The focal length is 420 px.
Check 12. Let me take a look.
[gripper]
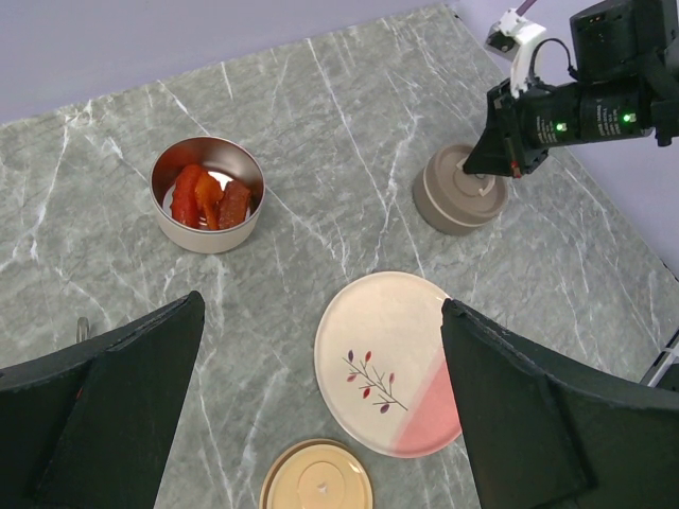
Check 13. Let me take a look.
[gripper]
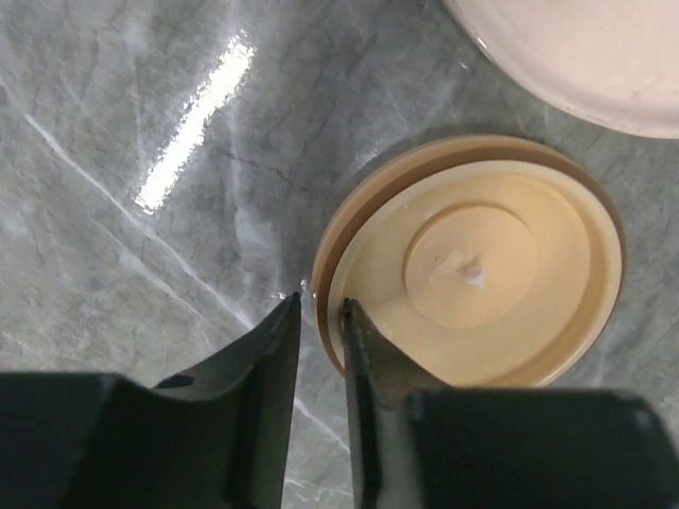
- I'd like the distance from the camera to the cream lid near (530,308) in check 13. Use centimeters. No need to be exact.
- Looking through the camera, the cream lid near (530,308) in check 13 is about 16 cm away.
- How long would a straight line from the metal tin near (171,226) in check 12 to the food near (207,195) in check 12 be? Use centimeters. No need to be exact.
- Taking depth into account, the metal tin near (171,226) in check 12 and the food near (207,195) in check 12 are 5 cm apart.
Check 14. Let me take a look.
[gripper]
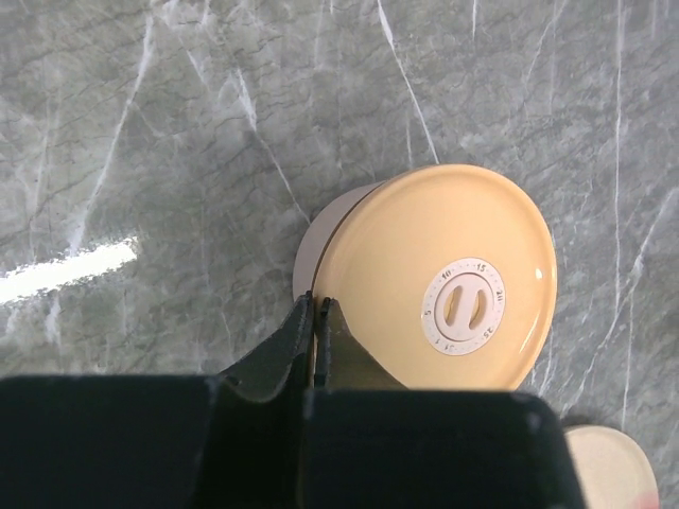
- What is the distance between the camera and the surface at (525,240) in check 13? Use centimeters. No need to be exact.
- Relative to the camera, the surface at (525,240) in check 13 sits at a depth of 14 cm.
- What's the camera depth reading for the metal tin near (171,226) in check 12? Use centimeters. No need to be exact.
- From the look of it, the metal tin near (171,226) in check 12 is 42 cm from the camera.
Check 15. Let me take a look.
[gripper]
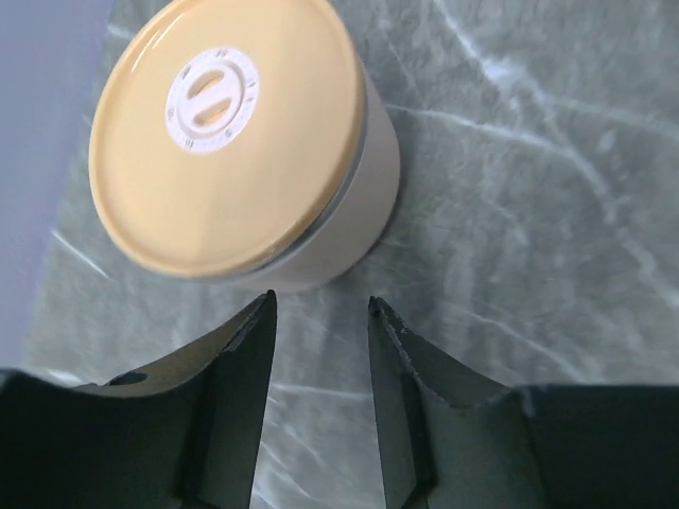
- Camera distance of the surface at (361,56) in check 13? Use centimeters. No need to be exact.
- From the lens, the surface at (361,56) in check 13 is about 12 cm away.
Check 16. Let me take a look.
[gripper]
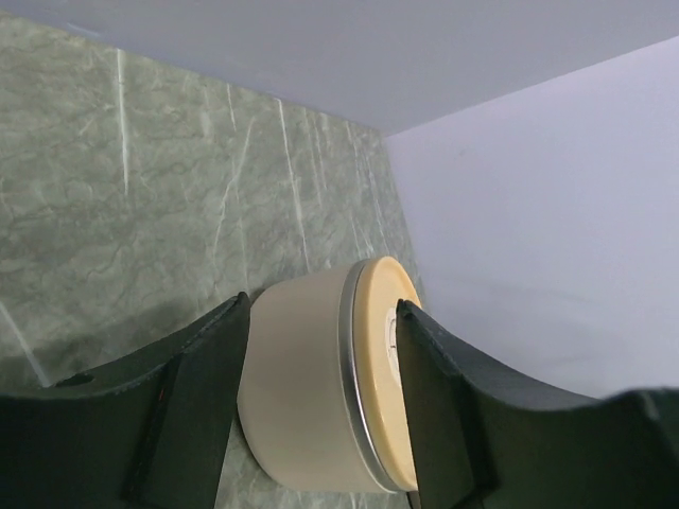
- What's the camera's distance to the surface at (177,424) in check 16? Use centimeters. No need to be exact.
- The range from the camera to the surface at (177,424) in check 16 is 8 cm.
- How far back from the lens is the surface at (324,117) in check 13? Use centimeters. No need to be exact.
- The surface at (324,117) in check 13 lies at roughly 13 cm from the camera.
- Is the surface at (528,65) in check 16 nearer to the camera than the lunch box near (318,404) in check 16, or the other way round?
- Between the lunch box near (318,404) in check 16 and the surface at (528,65) in check 16, the one that comes first in depth is the lunch box near (318,404) in check 16.
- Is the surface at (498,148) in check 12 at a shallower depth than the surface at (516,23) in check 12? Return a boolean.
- False
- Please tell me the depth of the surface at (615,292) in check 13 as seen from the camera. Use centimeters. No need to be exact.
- The image puts the surface at (615,292) in check 13 at a depth of 15 cm.
